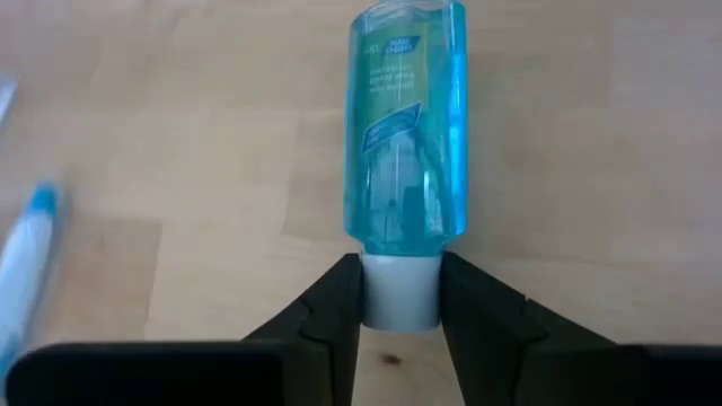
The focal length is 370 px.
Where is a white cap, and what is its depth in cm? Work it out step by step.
Position in the image: (399, 276)
Opposite edges: (399, 332), (401, 256)
Apparent size = √((401 - 399)² + (332 - 256)²) = 76 px
Real size ≈ 1.9 cm
Depth = focal length · real size / apparent size = 370 · 1.9 / 76 = 9.2 cm
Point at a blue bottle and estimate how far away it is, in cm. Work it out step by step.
Position in the image: (404, 162)
Opposite edges: (344, 166), (466, 166)
Apparent size = 466 - 344 = 122 px
Real size ≈ 3.2 cm
Depth = focal length · real size / apparent size = 370 · 3.2 / 122 = 9.7 cm
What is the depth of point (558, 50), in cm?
11.4
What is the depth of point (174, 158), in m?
0.144
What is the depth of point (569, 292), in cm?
10.3
